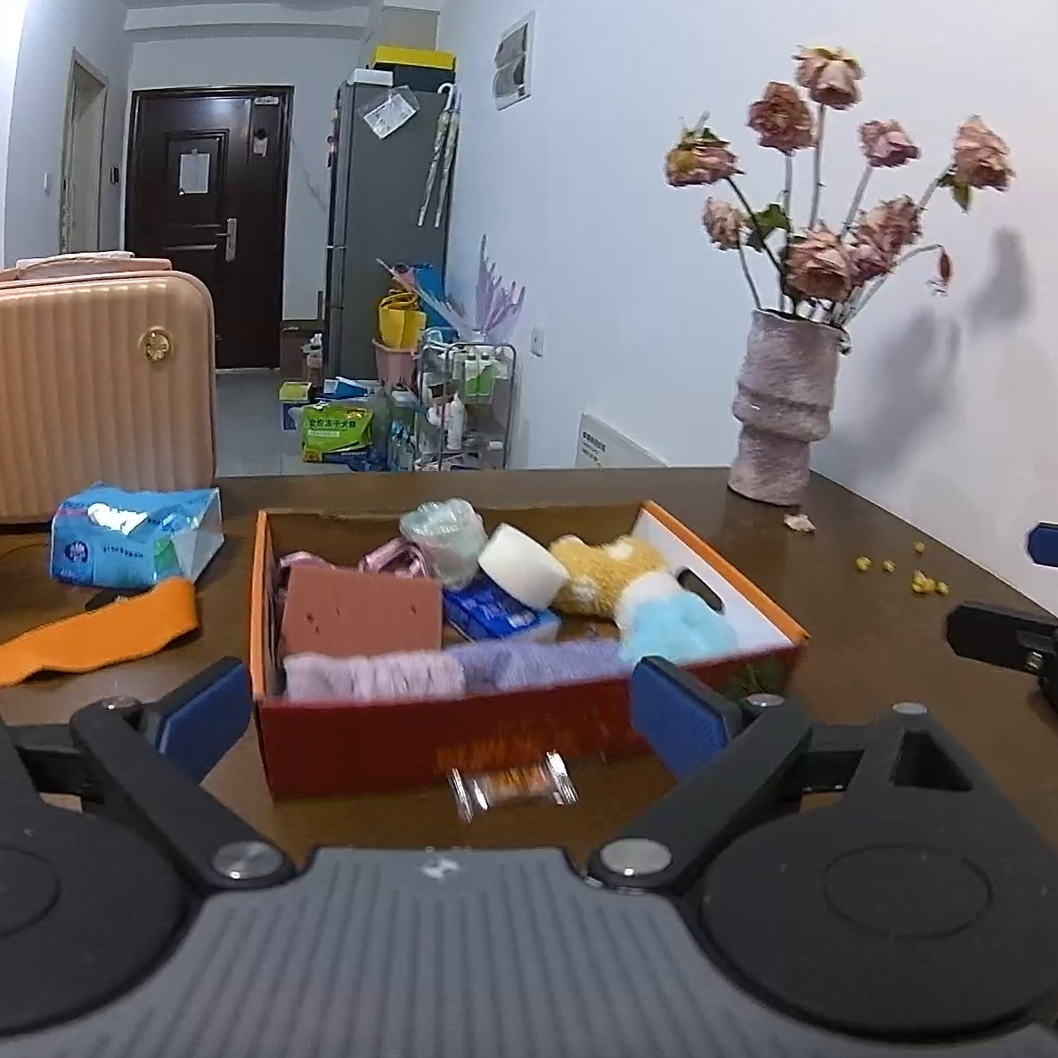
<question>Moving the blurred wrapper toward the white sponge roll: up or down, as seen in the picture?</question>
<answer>up</answer>
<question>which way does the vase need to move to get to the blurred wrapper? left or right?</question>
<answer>left</answer>
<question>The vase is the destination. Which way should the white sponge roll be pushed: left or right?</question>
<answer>right</answer>
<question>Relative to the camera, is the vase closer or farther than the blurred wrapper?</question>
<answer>farther</answer>
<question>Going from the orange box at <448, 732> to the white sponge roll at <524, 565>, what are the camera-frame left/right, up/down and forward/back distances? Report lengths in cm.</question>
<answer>right by 5.3 centimeters, up by 7.2 centimeters and forward by 13.3 centimeters</answer>
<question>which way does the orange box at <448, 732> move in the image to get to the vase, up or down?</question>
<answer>up</answer>
